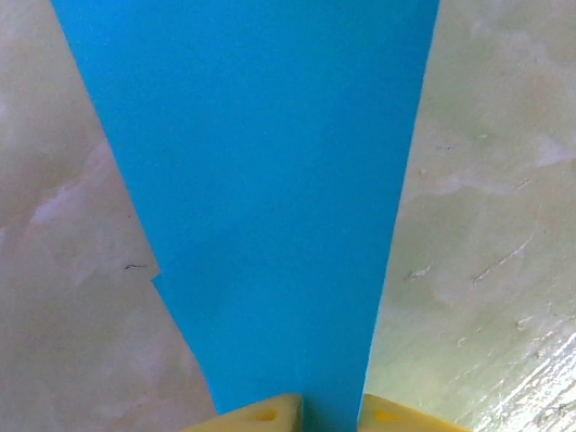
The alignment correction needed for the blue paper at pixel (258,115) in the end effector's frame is 0.02 m left and 0.05 m up.
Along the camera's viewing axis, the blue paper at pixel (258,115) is 0.11 m out.
